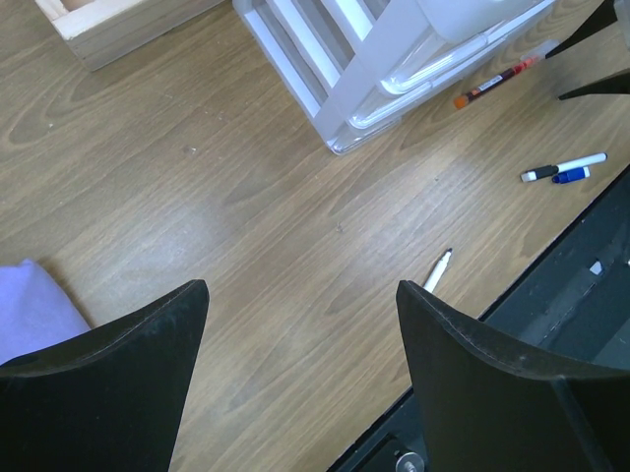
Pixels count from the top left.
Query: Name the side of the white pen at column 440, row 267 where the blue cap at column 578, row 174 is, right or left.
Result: right
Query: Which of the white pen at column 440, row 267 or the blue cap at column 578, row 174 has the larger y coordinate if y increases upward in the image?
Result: the blue cap
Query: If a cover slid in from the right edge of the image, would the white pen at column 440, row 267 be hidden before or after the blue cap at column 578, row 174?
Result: after
